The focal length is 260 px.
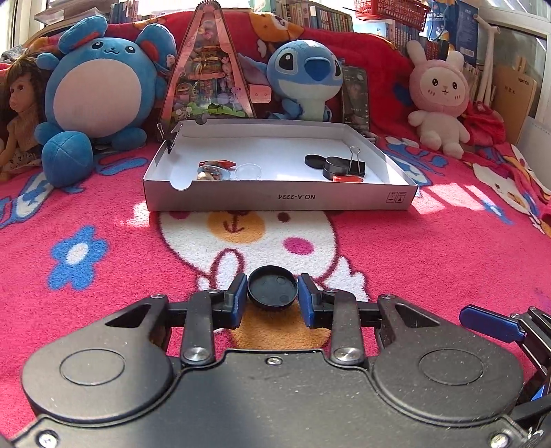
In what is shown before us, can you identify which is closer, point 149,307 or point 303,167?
point 149,307

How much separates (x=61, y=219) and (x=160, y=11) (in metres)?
0.64

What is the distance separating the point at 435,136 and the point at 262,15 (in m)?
0.47

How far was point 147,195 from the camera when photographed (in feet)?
0.73

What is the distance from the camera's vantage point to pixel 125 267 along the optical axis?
17.7cm

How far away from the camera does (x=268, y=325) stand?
6.08 inches

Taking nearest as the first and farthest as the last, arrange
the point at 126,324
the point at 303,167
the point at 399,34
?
the point at 126,324 → the point at 303,167 → the point at 399,34

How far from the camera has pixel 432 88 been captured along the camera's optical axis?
0.47 metres

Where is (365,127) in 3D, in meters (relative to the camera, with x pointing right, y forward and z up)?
(0.210, 0.539, 0.206)

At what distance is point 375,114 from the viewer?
0.55m

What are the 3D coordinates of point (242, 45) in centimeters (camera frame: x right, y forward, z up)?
(-6.3, 43.3, 34.6)

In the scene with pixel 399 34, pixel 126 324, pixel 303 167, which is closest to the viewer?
pixel 126 324

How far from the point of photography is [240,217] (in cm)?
24.2

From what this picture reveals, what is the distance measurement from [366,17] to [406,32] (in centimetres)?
11.6

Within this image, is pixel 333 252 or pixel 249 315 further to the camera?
pixel 333 252

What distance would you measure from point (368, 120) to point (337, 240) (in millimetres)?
423

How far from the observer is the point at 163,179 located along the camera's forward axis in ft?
0.88

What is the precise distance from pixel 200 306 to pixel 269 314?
0.08m

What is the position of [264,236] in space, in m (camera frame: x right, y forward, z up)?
(-0.008, 0.225, -0.017)

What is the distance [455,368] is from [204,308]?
0.08 meters

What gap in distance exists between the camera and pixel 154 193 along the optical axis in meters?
0.22

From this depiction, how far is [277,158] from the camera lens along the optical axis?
36.1 centimetres

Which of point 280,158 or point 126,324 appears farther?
point 280,158
